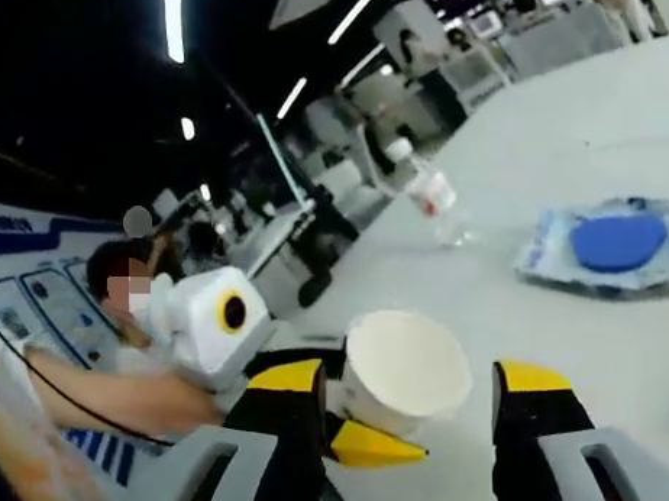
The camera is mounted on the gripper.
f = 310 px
the point at (410, 15) z distance from camera: 293.2 cm.
the point at (429, 18) depth: 287.6 cm.
the point at (517, 400) distance to camera: 6.7 cm.
farther one between the point at (456, 336) and the point at (619, 355): The point at (456, 336).
